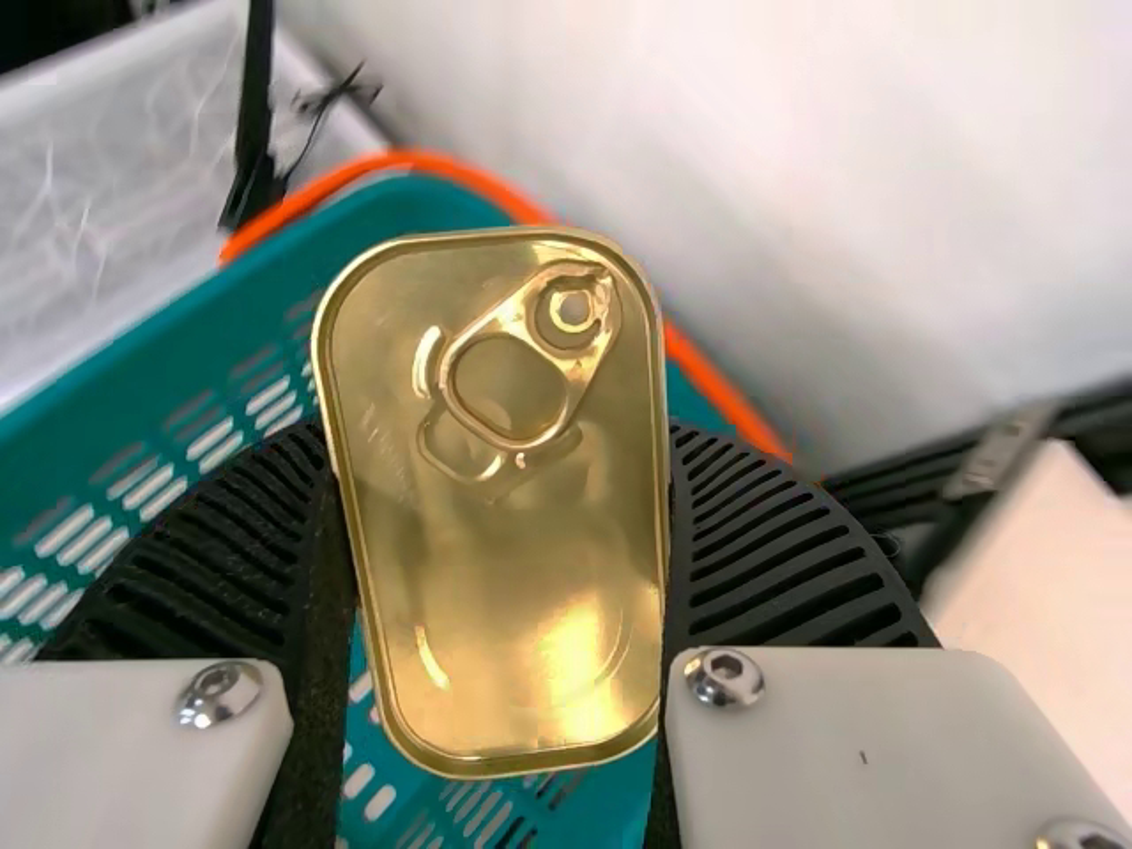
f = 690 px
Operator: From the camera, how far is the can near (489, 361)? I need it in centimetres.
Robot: 10.9 centimetres
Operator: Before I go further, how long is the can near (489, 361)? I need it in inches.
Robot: 3.6 inches
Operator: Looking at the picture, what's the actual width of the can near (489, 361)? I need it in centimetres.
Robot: 5.2 centimetres
